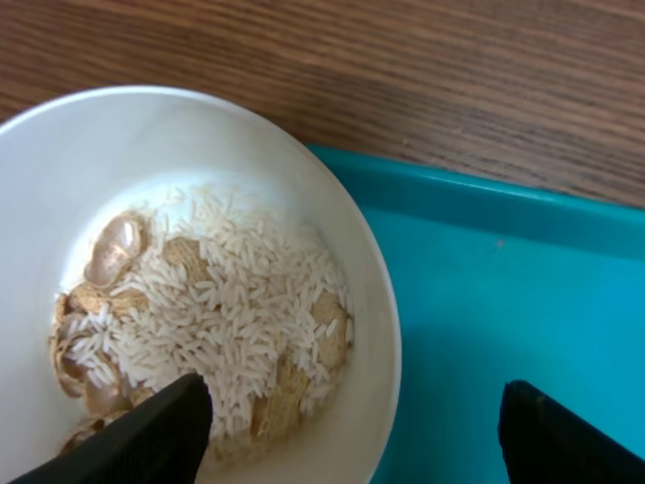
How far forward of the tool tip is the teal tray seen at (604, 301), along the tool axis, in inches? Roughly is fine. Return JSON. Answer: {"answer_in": 2}
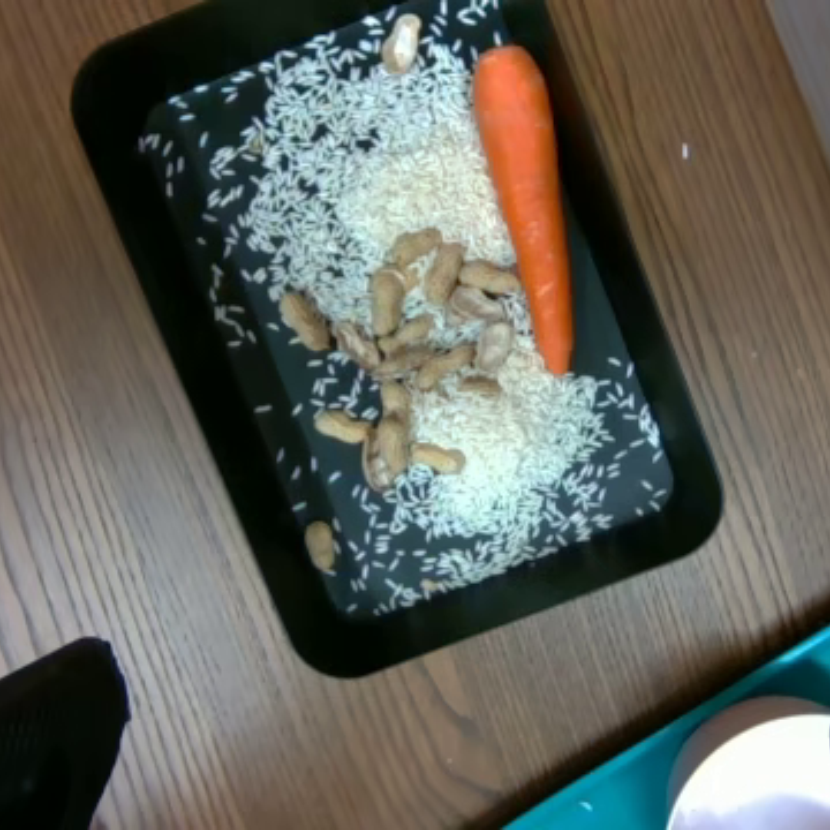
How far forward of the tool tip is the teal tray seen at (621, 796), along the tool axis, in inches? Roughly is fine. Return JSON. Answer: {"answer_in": 6}
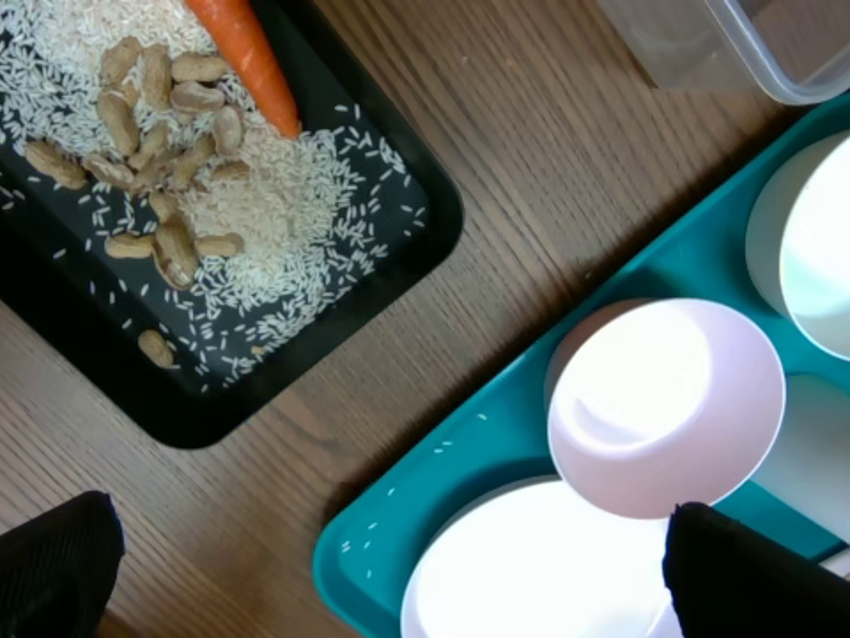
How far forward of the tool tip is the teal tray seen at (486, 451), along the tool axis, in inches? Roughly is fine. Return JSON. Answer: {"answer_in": 8}
